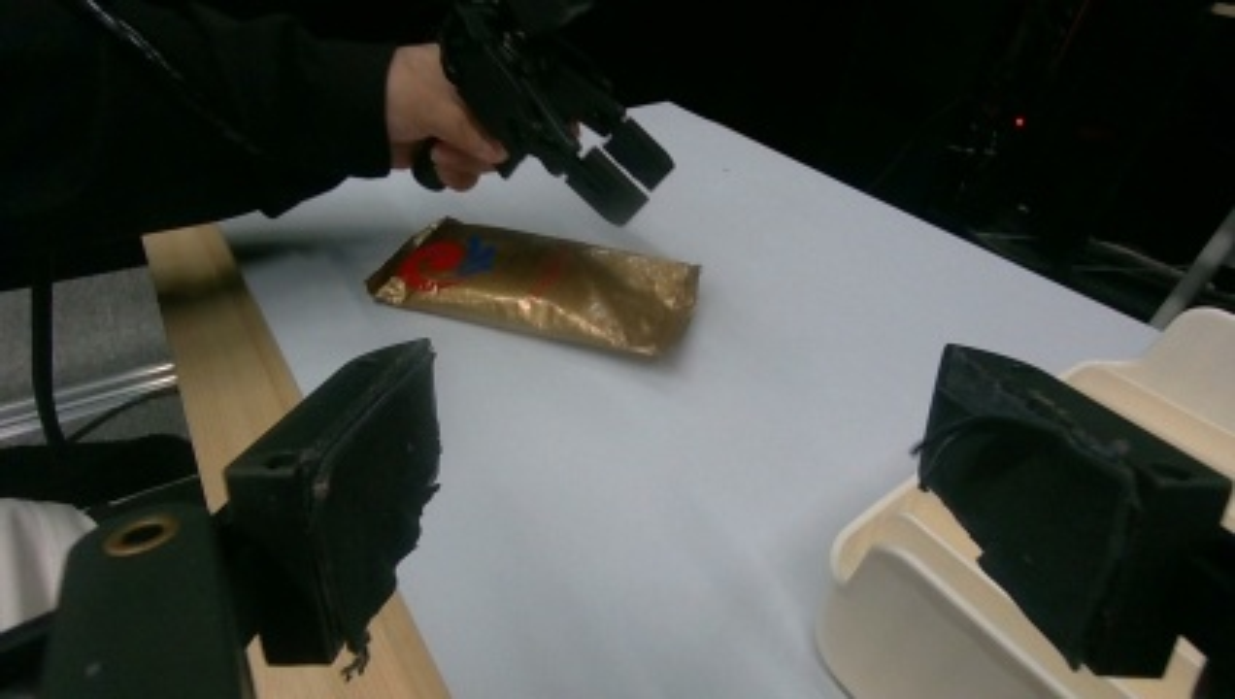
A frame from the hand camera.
[INFO] viewer distance to the brown packet (cm): 39.1
[INFO] the brown packet span (cm): 19.8
